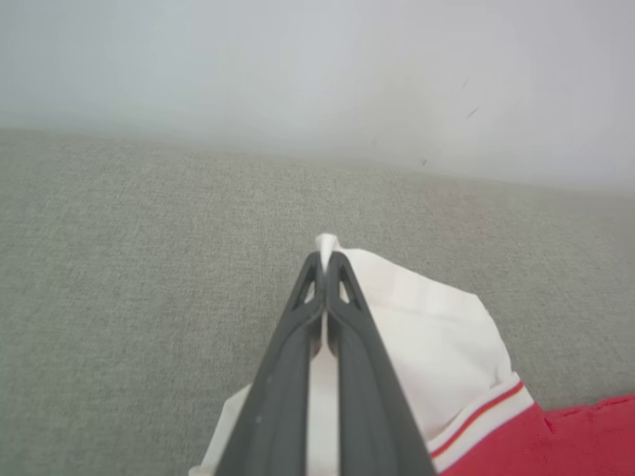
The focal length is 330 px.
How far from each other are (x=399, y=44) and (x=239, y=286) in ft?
1.025

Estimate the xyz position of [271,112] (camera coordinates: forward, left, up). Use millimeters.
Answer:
(392, 57, 155)

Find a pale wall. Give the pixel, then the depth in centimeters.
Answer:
(321, 66), 35.1 centimeters

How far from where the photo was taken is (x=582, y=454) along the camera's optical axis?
15.3cm

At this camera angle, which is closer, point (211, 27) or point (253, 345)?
point (253, 345)

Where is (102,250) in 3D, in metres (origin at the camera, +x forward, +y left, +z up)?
(0.180, 0.121, -0.007)

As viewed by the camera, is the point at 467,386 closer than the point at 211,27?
Yes

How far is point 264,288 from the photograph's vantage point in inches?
7.19

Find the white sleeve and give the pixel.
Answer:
(426, 330)

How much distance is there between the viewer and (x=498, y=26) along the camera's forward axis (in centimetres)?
32.8

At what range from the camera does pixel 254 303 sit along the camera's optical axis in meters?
0.176

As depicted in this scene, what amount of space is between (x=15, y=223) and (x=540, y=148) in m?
0.592

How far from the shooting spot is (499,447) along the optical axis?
14.6 cm

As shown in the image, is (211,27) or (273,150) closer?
(211,27)

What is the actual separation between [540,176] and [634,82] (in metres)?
0.166

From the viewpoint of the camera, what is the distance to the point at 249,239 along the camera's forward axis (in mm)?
203

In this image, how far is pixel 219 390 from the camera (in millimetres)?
146

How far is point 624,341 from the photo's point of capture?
0.212 metres

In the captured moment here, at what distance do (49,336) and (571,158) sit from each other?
0.643 m
